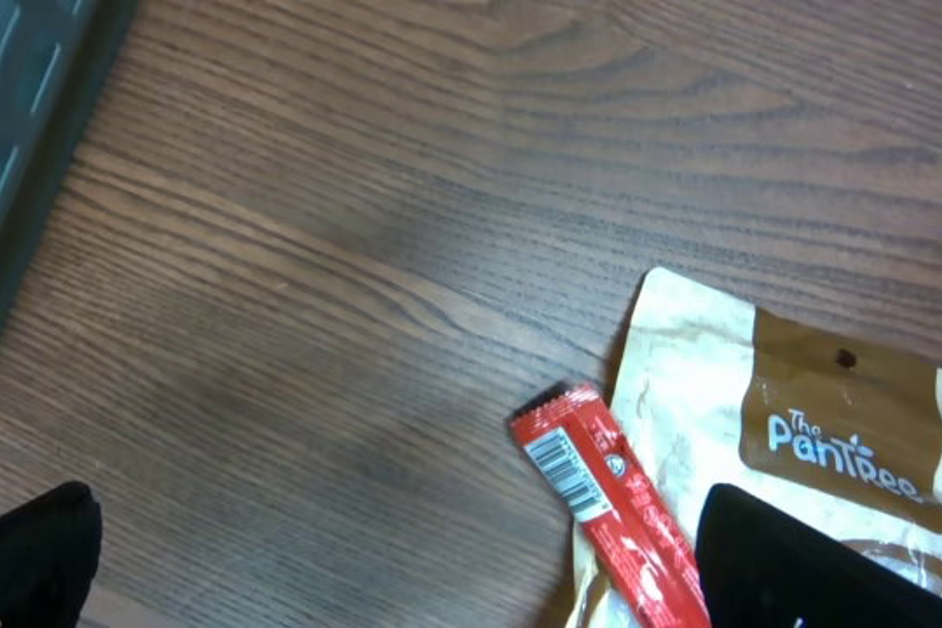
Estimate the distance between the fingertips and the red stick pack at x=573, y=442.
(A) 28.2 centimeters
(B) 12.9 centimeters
(B)
